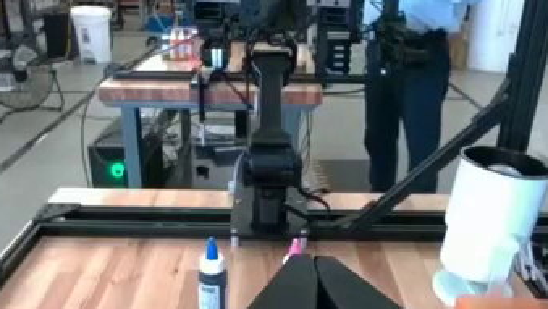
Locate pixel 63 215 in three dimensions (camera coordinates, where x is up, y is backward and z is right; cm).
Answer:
(-10.0, -84.3, -34.2)

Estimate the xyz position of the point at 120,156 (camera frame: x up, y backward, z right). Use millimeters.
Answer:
(-9, -2072, -607)

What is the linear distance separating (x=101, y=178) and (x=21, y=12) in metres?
3.480

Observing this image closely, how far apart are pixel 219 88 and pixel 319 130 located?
1.819m

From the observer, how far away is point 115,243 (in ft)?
2.622

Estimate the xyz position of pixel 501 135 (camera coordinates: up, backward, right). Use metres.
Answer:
(0.027, -0.744, 0.322)

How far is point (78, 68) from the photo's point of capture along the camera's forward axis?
5226 mm

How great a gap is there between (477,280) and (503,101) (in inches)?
10.31

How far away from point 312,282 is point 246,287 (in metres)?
0.630

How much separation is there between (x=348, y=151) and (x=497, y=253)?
2636mm

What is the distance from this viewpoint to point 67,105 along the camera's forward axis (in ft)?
14.005

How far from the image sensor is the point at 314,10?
61.7cm

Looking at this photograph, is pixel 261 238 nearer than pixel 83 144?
Yes

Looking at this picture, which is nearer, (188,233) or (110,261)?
(110,261)

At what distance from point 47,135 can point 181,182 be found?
1759mm

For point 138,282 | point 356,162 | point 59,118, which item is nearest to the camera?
point 138,282

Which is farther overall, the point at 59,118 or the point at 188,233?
the point at 59,118

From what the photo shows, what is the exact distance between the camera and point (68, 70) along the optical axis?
5173 millimetres

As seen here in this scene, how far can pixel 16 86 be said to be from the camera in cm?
439.9

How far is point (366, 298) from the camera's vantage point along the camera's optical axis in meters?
0.084

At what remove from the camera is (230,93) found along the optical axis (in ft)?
5.977

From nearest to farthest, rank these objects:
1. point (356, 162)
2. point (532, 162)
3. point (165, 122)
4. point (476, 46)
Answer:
point (532, 162), point (165, 122), point (356, 162), point (476, 46)

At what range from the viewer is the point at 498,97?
747 mm
